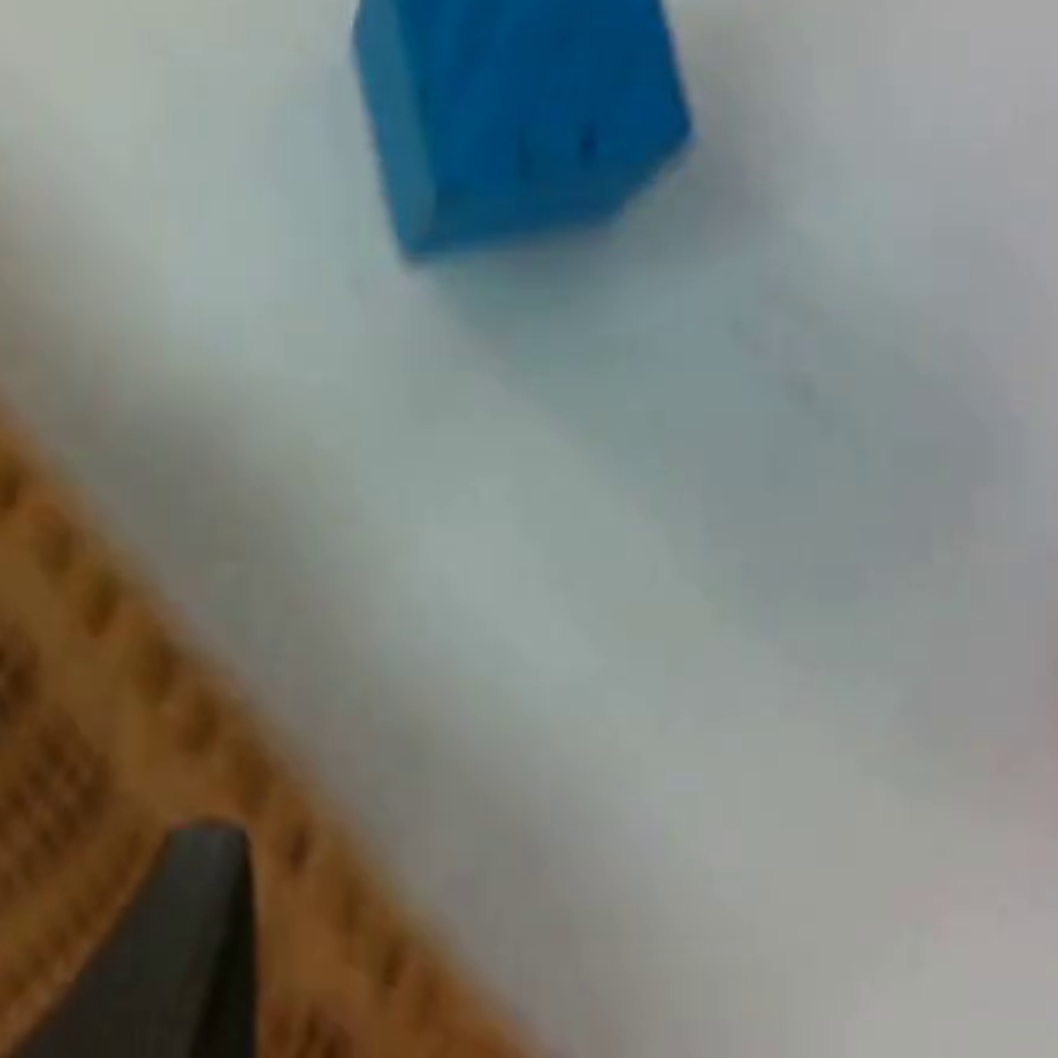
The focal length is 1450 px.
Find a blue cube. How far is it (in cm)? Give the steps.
Position in the image: (518, 72)
Endpoints: (365, 102), (670, 34)
Span in the image = sqrt((670 - 365)**2 + (102 - 34)**2) = 312 px
Actual span ~ 6.3 cm
Distance = focal length * actual span / span in the image = 1450 * 6.3 / 312 = 29.3 cm
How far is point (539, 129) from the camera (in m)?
0.27
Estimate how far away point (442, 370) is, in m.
0.32
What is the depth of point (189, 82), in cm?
31.6
